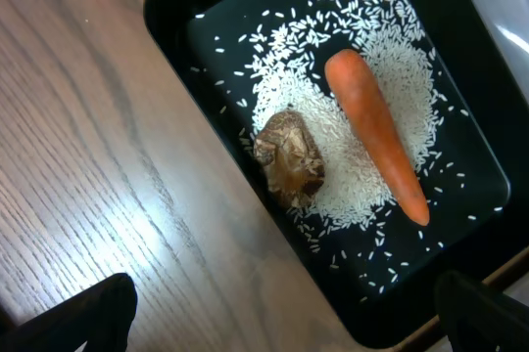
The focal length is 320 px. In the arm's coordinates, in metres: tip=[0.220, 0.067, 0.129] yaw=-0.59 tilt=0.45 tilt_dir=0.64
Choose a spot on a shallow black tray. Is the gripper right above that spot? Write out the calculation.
Shallow black tray: pixel (509, 164)
Where the gripper would land: (255, 215)
Gap right in the picture ≈ 0.200 m
Gap up in the picture ≈ 0.039 m
Picture right, in the arm's axes = (cos(yaw), sin(yaw)) = (cos(-0.59), sin(-0.59)) = (0.831, -0.556)
Picture up, in the arm's axes = (-sin(yaw), cos(yaw)) = (0.556, 0.831)
Move = gap right × picture right + gap up × picture up = 0.200 × (0.831, -0.556) + 0.039 × (0.556, 0.831) = (0.188, -0.079) m
Target = tip + move = (0.220, 0.067) + (0.188, -0.079) = (0.408, -0.012) m
Length of the move = √(0.188² + (-0.079)²) = 0.204 m
Lined up (within 0.02 m)? 0.204 ≥ 0.02, so no
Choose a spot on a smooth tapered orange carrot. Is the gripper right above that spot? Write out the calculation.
Smooth tapered orange carrot: pixel (353, 82)
Where the gripper would land: (255, 215)
Gap right in the picture ≈ 0.062 m
Gap up in the picture ≈ 0.092 m
Picture right, in the arm's axes = (cos(yaw), sin(yaw)) = (cos(-0.59), sin(-0.59)) = (0.831, -0.556)
Picture up, in the arm's axes = (-sin(yaw), cos(yaw)) = (0.556, 0.831)
Move = gap right × picture right + gap up × picture up = 0.062 × (0.831, -0.556) + 0.092 × (0.556, 0.831) = (0.103, 0.042) m
Target = tip + move = (0.220, 0.067) + (0.103, 0.042) = (0.323, 0.109) m
Length of the move = √(0.103² + 0.042²) = 0.111 m
Lined up (within 0.02 m)? 0.111 ≥ 0.02, so no
